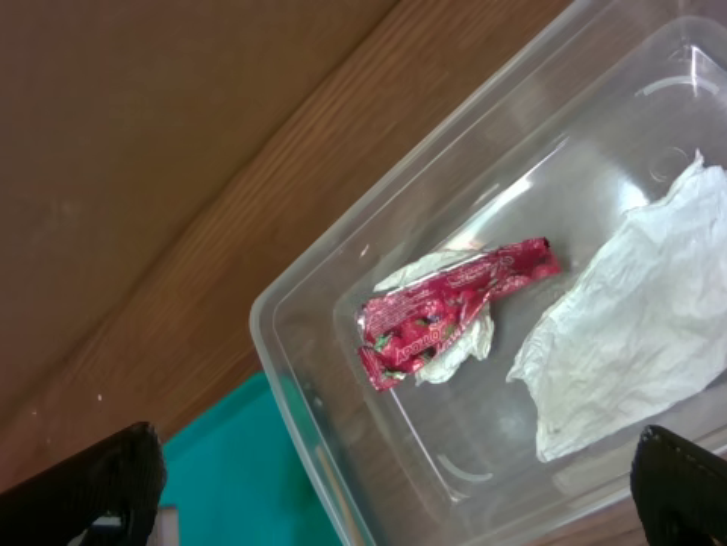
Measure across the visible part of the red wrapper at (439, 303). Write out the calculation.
Real size: about 13.3 cm
Edge pixels: (361, 356), (538, 238)
Size in pixels = sqrt((538 - 361)^2 + (356 - 238)^2) = 213 px
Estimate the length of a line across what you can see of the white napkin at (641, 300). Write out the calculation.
Real size: about 9.0 cm
Edge pixels: (596, 254), (717, 376)
Size in pixels = sqrt((717 - 596)^2 + (376 - 254)^2) = 172 px
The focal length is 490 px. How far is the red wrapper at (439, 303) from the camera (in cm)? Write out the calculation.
Distance from the camera = focal length * real size / size in pixels = 490 * 13.3 / 213 = 30.6 cm
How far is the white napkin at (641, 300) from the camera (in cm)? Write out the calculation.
Distance from the camera = focal length * real size / size in pixels = 490 * 9.0 / 172 = 25.6 cm
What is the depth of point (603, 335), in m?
0.286
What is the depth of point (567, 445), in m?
0.282
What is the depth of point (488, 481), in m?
0.333
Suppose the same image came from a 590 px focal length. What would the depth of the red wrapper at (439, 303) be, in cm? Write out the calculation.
Distance from the camera = focal length * real size / size in pixels = 590 * 13.3 / 213 = 36.8 cm
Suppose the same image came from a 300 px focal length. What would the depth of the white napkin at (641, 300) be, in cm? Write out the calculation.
Distance from the camera = focal length * real size / size in pixels = 300 * 9.0 / 172 = 15.7 cm
